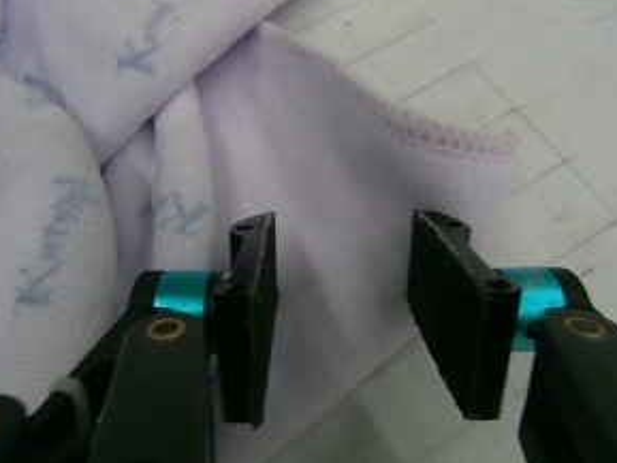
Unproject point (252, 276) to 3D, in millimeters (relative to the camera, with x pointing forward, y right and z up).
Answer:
(76, -9, -7)

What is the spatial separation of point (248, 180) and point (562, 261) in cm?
7.7

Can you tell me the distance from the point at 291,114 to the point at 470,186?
0.046 m

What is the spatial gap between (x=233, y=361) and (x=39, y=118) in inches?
3.23

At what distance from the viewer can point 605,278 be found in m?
0.109

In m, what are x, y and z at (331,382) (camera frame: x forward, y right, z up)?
(0.103, 0.005, -0.034)

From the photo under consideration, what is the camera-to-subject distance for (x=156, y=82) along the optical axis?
11.3cm

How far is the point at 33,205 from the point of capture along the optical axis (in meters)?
0.096

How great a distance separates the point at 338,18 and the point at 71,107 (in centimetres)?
8.1

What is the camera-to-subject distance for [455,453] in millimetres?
97

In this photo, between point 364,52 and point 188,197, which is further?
point 364,52

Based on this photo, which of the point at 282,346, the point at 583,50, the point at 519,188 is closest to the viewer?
the point at 282,346

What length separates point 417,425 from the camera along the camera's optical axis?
99 mm

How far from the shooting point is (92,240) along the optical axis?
9.6cm

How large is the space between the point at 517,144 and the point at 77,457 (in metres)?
0.115

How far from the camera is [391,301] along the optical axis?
96 mm

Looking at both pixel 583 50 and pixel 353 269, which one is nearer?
pixel 353 269

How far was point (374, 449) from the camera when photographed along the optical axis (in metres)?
0.098

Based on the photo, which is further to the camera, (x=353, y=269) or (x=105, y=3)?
(x=105, y=3)

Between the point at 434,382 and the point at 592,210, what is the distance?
59 millimetres

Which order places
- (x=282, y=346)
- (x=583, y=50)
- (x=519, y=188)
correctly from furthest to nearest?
(x=583, y=50) → (x=519, y=188) → (x=282, y=346)

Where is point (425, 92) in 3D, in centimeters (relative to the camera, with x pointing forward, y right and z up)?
(13.1, 3.3, 3.9)

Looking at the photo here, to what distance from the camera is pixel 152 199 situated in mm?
109
